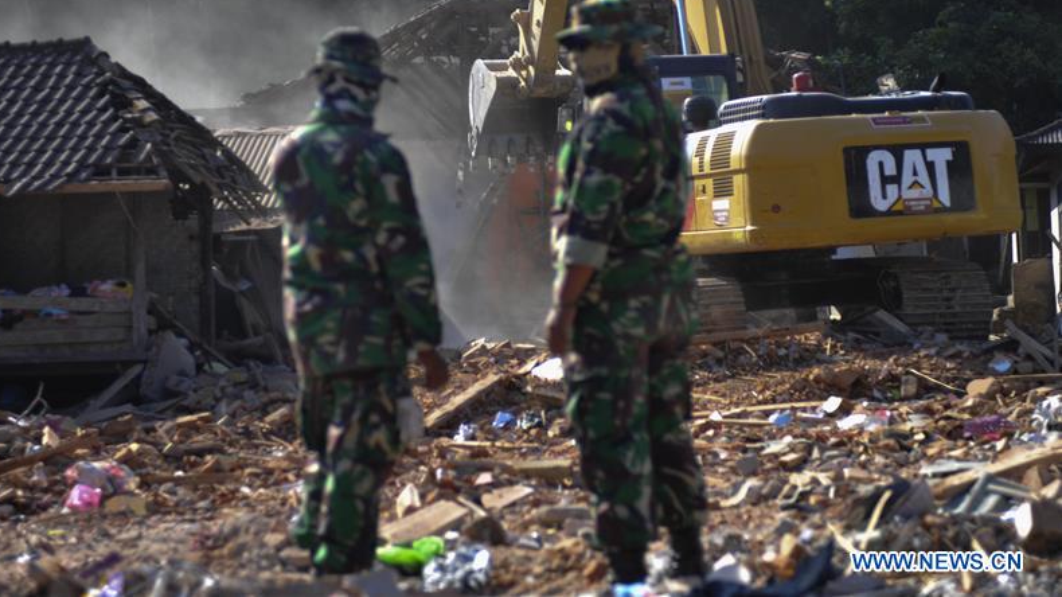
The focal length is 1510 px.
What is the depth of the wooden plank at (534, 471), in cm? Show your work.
Endpoints: (501, 470), (577, 470)
True size ≈ 39.5 cm
Size in the image = 577 − 501 = 76 px
Depth = focal length × true size ÷ size in the image = 1510 × 39.5 ÷ 76 = 784.8 cm
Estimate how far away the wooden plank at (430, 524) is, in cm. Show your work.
Endpoints: (384, 542), (463, 505)
True size ≈ 37.2 cm
Size in the image = √((463 − 384)² + (542 − 505)²) = 87 px
Depth = focal length × true size ÷ size in the image = 1510 × 37.2 ÷ 87 = 645.7 cm
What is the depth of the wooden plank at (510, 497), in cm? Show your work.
Endpoints: (482, 507), (533, 487)
True size ≈ 26.3 cm
Size in the image = √((533 − 482)² + (507 − 487)²) = 55 px
Depth = focal length × true size ÷ size in the image = 1510 × 26.3 ÷ 55 = 722.1 cm
